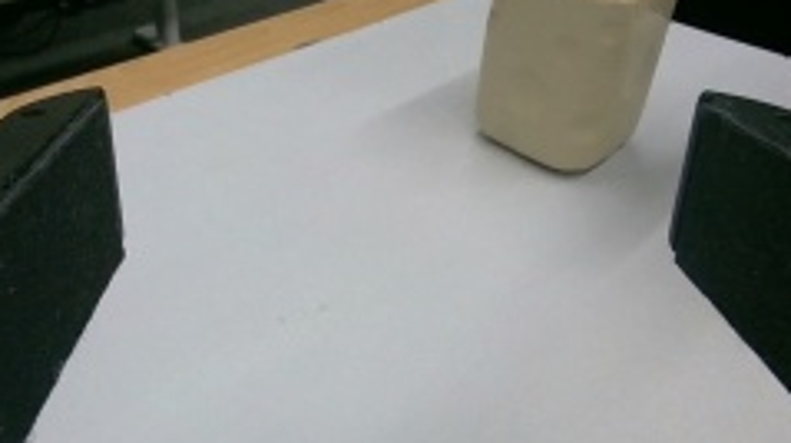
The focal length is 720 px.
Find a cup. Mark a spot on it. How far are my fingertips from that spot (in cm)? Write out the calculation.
Where the fingertips would meet: pixel (379, 131), depth ≈ 10.8 cm
Cup: pixel (570, 54), depth ≈ 36.9 cm
Forward = object depth - fingertip depth = 36.9 - 10.8 = 26.1 cm
Right of the fingertips ≈ 11.0 cm
Down from the fingertips ≈ -5.1 cm
Straight-line distance = √(forward² + right² + down²) = √(26.1² + 11.0² + (-5.1)²) = 28.8 cm
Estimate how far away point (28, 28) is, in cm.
211.5
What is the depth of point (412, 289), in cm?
33.0
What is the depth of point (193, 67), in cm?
54.5
